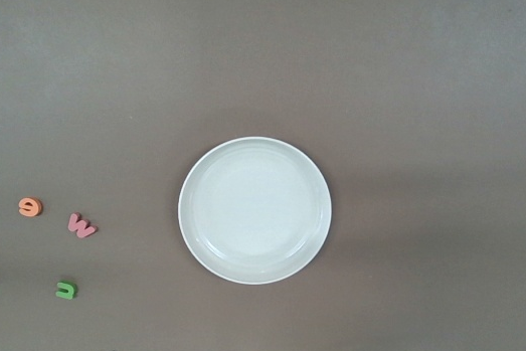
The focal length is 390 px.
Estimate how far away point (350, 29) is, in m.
0.47
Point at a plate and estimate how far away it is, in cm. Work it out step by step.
Location: (253, 199)
Edges: (178, 210), (331, 210)
Size in the image = 331 - 178 = 153 px
True size ≈ 19.8 cm
Depth = focal length × true size / size in the image = 390 × 19.8 / 153 = 50.5 cm
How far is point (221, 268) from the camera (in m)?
0.53
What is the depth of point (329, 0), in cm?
45.5
